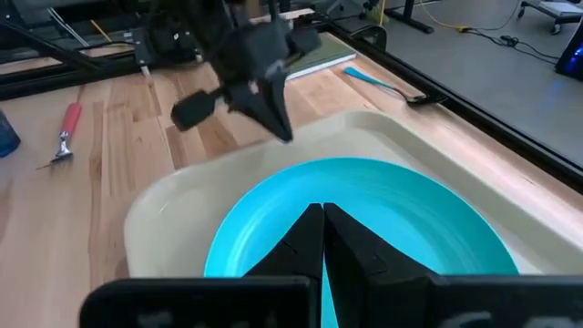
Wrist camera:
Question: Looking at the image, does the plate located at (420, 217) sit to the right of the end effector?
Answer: yes

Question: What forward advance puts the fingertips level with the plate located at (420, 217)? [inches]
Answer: around 6.7 inches

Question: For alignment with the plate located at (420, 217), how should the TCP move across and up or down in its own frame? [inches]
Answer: right: 4.5 inches, down: 4.0 inches

